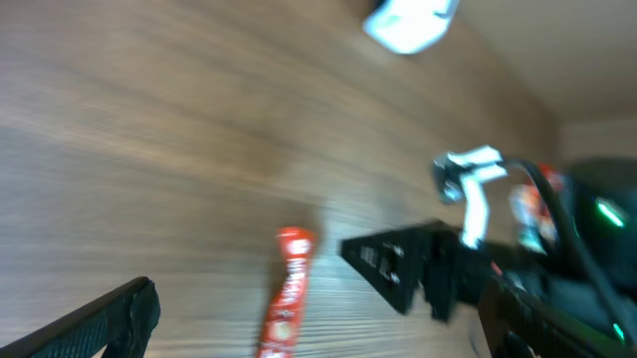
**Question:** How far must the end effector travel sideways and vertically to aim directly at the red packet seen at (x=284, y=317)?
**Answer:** 0.034 m to the left, then 0.190 m down

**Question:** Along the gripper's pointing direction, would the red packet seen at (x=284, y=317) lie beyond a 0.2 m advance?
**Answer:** No

